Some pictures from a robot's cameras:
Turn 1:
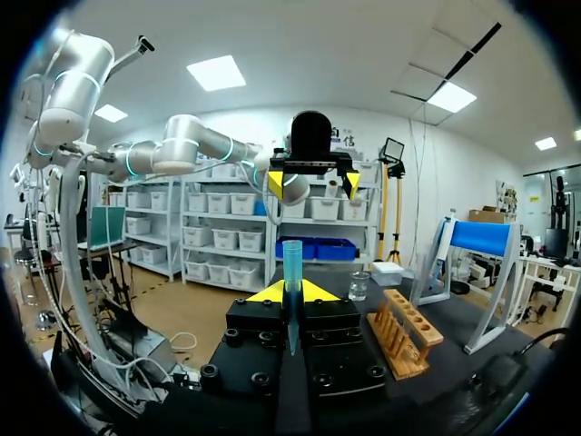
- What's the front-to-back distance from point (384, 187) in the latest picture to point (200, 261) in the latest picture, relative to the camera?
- 47 centimetres
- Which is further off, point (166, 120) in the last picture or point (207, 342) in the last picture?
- Point (166, 120) in the last picture
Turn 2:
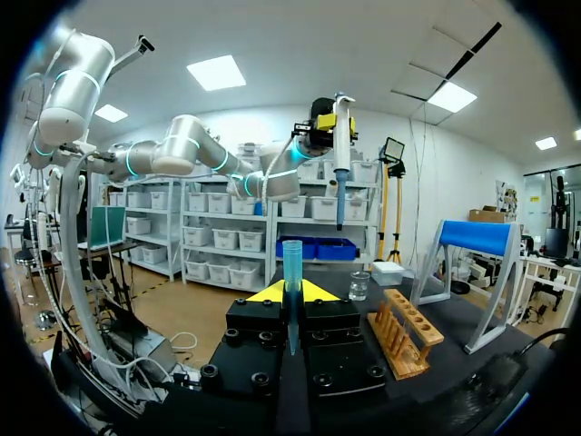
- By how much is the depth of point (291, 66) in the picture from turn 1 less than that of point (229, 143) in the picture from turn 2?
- 91 centimetres
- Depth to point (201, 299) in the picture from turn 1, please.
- 181 centimetres
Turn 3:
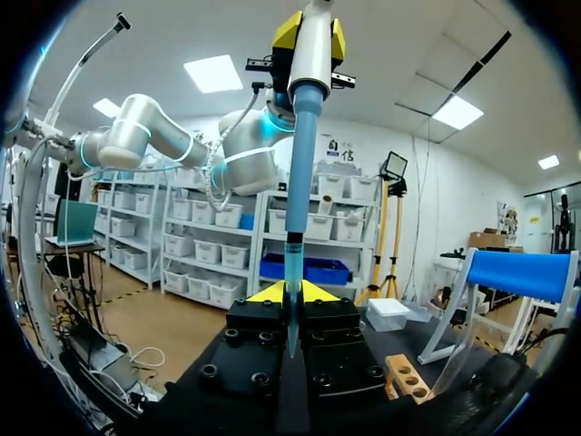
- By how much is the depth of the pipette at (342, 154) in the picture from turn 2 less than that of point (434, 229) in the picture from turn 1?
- 212 centimetres
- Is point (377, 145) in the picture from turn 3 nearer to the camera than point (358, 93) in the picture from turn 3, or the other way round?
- Point (358, 93) in the picture from turn 3
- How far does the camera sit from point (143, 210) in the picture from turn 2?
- 217 centimetres
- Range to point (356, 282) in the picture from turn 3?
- 179 centimetres
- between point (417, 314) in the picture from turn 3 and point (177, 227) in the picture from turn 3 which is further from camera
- Point (177, 227) in the picture from turn 3
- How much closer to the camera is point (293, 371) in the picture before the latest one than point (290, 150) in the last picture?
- 218 centimetres
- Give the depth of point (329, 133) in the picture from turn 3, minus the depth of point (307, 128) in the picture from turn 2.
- 209 centimetres
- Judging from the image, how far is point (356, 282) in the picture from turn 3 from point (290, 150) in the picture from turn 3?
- 180 centimetres
